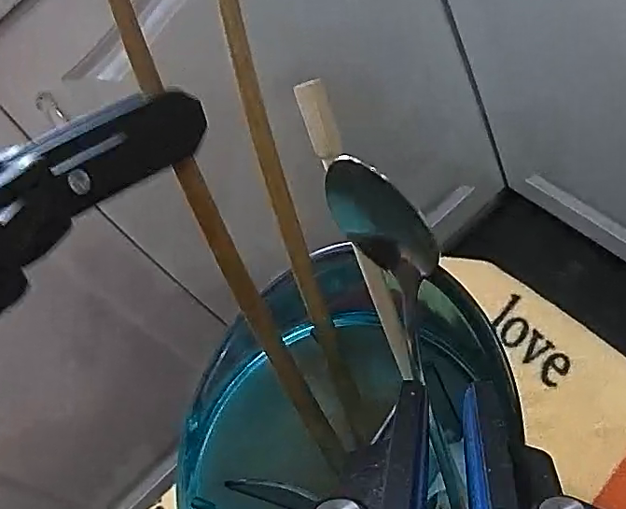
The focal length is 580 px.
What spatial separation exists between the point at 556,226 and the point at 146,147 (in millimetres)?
843

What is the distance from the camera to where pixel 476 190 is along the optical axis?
0.896 m

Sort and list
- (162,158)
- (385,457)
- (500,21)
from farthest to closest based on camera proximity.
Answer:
(500,21)
(162,158)
(385,457)

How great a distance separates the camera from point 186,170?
152 mm

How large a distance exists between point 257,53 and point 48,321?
0.379 m

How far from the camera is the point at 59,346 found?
644mm

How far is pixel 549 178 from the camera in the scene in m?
0.777

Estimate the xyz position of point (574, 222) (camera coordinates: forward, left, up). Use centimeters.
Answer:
(77.9, -37.9, 4.7)

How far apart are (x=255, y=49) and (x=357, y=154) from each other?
0.214 m

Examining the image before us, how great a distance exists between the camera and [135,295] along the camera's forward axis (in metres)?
0.666

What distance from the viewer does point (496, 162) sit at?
0.881m

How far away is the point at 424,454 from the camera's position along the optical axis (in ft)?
0.308

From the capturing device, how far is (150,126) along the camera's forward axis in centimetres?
13.9

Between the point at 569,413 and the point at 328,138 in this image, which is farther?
the point at 569,413

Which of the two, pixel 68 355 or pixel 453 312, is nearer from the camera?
pixel 453 312

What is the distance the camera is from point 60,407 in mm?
689

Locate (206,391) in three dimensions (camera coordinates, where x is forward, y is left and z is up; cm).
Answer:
(20.2, 3.9, -4.9)

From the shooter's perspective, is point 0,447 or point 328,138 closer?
point 328,138

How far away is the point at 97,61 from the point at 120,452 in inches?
21.56

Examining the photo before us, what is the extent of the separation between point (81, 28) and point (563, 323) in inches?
18.42

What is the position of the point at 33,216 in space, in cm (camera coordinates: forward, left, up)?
(10.0, 5.4, 0.7)

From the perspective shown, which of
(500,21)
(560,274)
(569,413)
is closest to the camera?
(569,413)

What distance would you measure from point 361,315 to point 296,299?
0.081 ft
